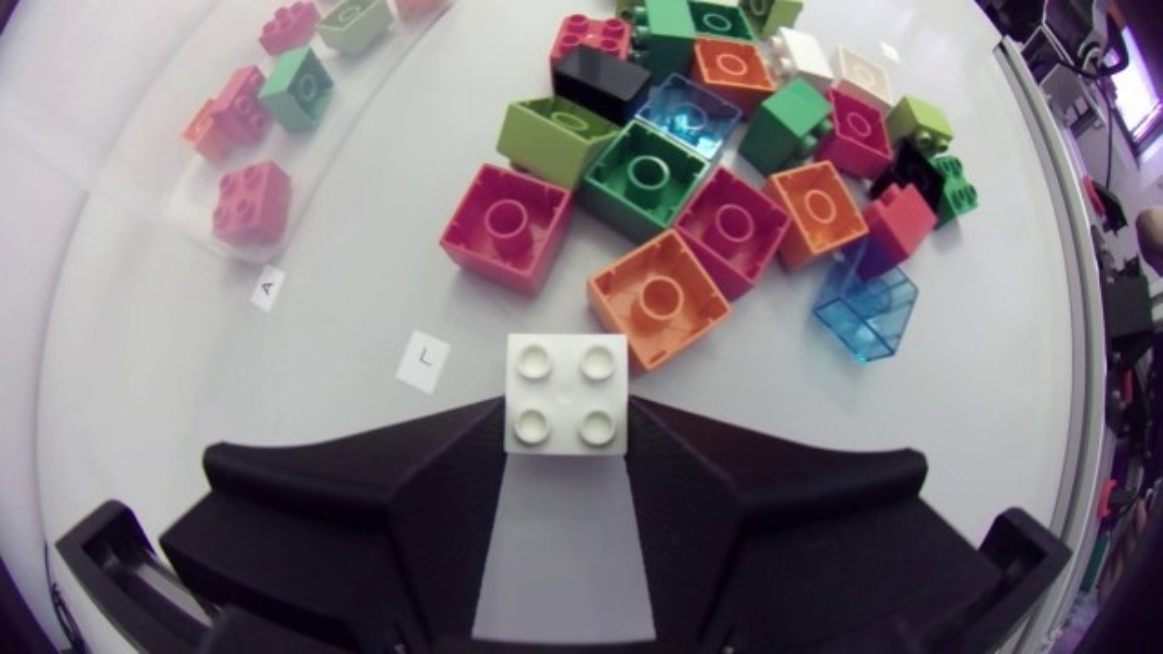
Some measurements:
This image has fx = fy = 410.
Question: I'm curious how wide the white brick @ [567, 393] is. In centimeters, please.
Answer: 3.1 cm.

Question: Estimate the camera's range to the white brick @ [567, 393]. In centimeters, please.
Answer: 10.3 cm.

